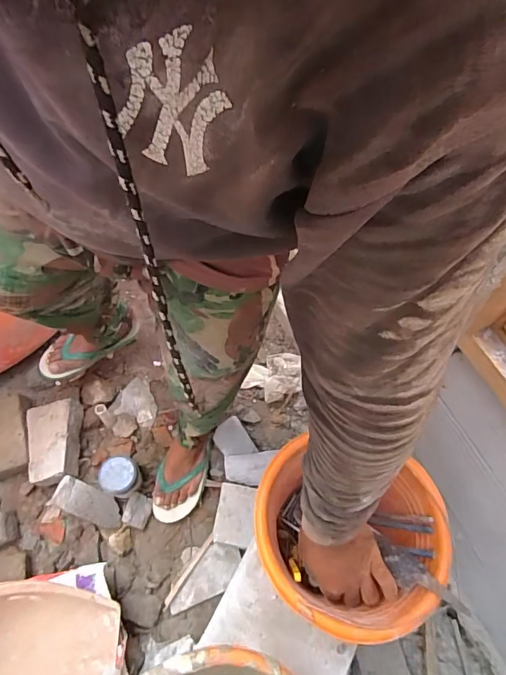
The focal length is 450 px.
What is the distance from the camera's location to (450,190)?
18.4 cm

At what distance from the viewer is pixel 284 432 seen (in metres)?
1.280

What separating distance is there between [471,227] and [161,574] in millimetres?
1167

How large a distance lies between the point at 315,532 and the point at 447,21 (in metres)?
0.531

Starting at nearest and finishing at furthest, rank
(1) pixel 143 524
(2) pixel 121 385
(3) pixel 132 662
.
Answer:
1. (3) pixel 132 662
2. (1) pixel 143 524
3. (2) pixel 121 385

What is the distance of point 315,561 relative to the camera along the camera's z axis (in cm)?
57.9

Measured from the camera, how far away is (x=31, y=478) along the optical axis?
1.166 m

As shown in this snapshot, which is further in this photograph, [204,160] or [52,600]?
[52,600]

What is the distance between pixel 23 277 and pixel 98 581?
73.2 centimetres

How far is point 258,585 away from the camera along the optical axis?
0.704 m

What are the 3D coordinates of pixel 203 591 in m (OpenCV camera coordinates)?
(-0.118, 0.612, 1.104)

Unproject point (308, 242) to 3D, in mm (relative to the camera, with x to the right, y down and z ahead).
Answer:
(27, -46, 216)

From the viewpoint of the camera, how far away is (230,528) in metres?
1.086

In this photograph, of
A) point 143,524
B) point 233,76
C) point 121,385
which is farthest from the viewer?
point 121,385

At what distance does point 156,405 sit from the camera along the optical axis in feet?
4.306

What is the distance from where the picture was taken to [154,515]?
46.45 inches

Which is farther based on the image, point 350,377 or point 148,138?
point 350,377

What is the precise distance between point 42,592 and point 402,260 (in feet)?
3.757

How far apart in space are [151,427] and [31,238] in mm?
744

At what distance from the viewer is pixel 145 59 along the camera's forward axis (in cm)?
18.4

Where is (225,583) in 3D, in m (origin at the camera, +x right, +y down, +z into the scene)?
(-0.066, 0.593, 1.105)

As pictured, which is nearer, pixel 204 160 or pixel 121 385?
pixel 204 160

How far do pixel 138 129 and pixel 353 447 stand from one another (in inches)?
10.90
